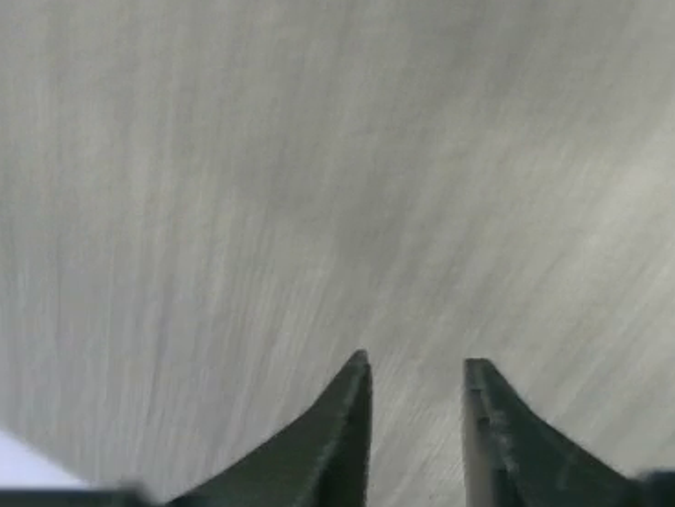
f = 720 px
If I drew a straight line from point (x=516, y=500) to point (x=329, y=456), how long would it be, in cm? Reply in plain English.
My estimate is 2.7 centimeters.

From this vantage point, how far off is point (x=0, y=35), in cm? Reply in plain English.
It's about 26.4 centimeters away.

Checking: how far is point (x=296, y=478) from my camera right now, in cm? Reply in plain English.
Close to 8.4 centimeters.

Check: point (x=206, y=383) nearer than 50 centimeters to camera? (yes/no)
Yes.

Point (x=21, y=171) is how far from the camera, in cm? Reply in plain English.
Its depth is about 30.0 centimeters.

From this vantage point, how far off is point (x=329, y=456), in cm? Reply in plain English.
That's 9.2 centimeters.

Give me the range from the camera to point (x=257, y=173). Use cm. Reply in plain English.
Approximately 24.1 centimeters.

